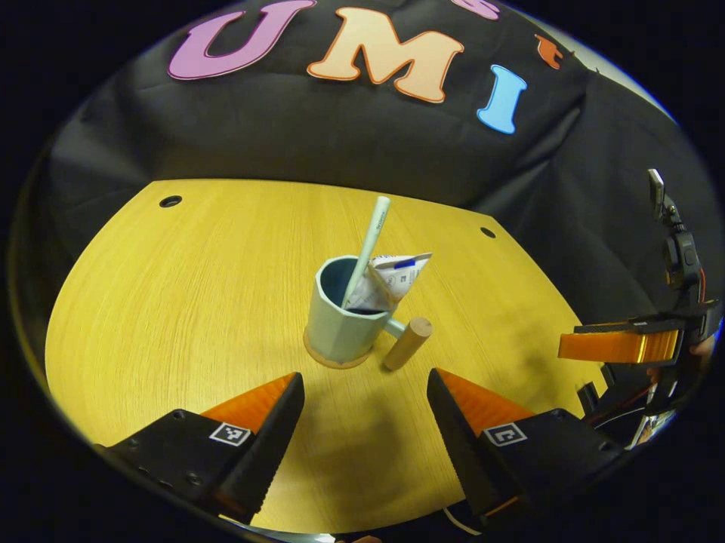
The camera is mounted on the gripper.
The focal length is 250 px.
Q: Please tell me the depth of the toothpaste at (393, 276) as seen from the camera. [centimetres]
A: 15.9 centimetres
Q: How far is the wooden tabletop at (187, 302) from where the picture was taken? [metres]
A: 0.249 metres
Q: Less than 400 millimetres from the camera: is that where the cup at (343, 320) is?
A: yep
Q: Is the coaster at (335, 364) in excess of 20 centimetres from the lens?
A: yep
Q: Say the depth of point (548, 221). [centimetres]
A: 71.1 centimetres
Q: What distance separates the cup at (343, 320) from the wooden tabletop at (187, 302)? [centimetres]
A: 21.8 centimetres
